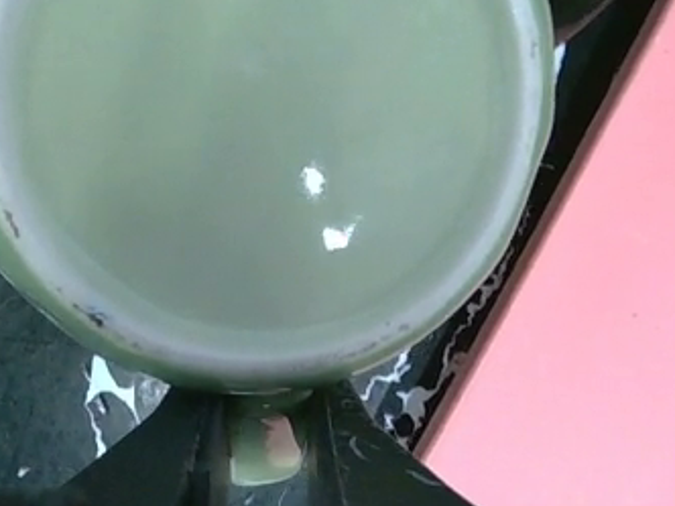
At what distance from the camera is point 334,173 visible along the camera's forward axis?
0.324 feet

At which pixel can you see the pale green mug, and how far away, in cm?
(253, 82), 9.4 cm

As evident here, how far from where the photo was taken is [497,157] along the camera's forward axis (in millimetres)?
104

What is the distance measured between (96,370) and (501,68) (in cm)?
12.9

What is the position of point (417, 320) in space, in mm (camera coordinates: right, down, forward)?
(11, 9, 107)

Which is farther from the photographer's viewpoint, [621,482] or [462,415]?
[621,482]

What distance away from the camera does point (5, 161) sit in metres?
0.090

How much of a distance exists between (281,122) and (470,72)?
0.025m

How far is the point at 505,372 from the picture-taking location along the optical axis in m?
0.216

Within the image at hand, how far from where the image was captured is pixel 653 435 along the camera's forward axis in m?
0.235

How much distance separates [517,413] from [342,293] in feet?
0.436

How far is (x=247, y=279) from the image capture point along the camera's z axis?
0.326 feet

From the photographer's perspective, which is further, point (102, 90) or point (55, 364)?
point (55, 364)

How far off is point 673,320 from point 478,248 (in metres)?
0.142

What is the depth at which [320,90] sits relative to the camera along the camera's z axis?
96mm

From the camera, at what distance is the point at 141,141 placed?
9.3cm

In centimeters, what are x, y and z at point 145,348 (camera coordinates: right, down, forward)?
(-2.4, 1.2, 9.8)

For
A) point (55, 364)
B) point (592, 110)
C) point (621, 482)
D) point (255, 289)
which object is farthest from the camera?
point (621, 482)
